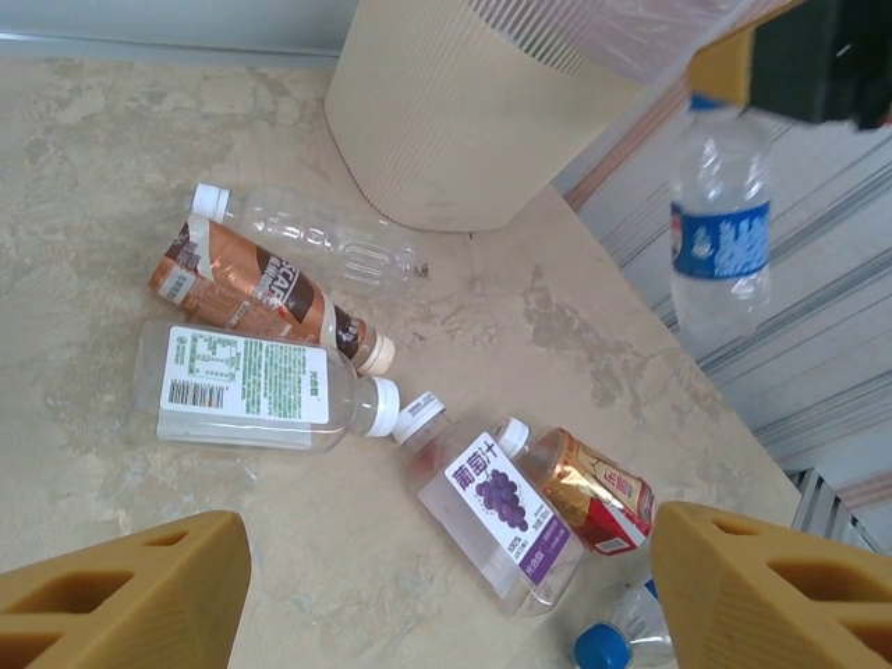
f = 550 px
A scanner reads this picture one horizontal line at a time, beginning with the bottom line. Which of the blue-capped bottle located at (630, 637) or the grape bottle located at (506, 528) does it reach first? Answer: the blue-capped bottle
Ranking the objects by how close they appear to the image's bottom edge, closest first, does the grape bottle located at (506, 528) rank above the blue cap located at (602, 647)? Answer: no
